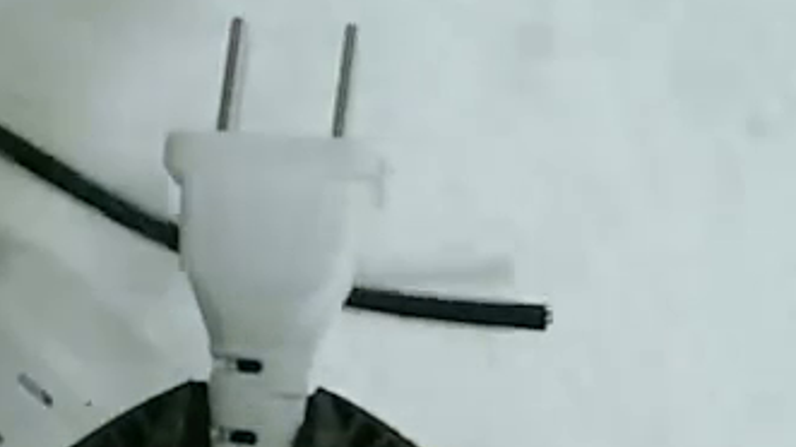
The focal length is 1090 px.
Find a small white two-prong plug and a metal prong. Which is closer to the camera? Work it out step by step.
Small white two-prong plug: pixel (275, 205), depth ≈ 12.4 cm
Metal prong: pixel (349, 32), depth ≈ 15.8 cm
Comparison: 12.4 < 15.8
Closer to the camera: small white two-prong plug
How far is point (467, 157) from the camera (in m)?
0.170
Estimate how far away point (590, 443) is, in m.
0.199
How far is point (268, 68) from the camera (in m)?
0.163
